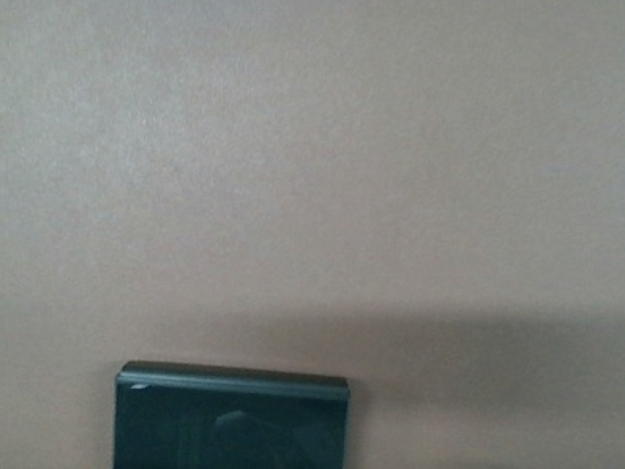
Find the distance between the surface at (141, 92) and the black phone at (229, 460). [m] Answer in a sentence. Taking depth into account, the surface at (141, 92) and the black phone at (229, 460) are 0.119 m apart.
